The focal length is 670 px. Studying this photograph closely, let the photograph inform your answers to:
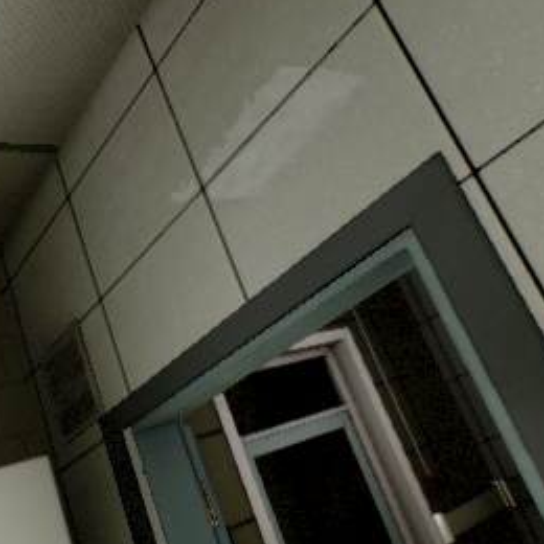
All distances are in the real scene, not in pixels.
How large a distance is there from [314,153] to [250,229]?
0.33 meters

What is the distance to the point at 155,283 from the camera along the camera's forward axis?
7.75 ft

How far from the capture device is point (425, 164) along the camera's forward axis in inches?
59.2

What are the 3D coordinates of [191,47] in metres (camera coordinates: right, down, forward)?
(-0.26, -0.73, 2.10)

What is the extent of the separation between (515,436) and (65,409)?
2.09 meters

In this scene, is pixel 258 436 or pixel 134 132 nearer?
pixel 134 132

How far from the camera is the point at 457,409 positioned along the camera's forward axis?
17.1 feet

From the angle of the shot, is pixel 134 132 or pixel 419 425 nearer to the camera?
pixel 134 132

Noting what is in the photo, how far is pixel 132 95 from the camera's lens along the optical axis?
238 cm

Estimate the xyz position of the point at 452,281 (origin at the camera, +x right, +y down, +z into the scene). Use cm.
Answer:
(39, 2, 148)

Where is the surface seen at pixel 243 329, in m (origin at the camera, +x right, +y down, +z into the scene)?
(-0.09, 0.17, 2.01)

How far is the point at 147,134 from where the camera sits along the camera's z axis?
2329 mm

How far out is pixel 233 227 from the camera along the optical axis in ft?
6.65

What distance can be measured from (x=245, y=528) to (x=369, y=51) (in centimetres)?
283

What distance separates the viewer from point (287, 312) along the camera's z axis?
1881mm

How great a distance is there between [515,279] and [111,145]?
5.43ft

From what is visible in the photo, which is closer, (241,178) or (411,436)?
(241,178)

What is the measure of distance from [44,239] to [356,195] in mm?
1835

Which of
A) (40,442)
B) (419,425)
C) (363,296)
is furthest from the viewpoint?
(419,425)

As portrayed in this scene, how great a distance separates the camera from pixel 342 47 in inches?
65.4

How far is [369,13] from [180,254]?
1.01 m

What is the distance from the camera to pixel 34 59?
7.46ft

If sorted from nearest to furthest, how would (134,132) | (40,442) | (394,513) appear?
1. (134,132)
2. (40,442)
3. (394,513)
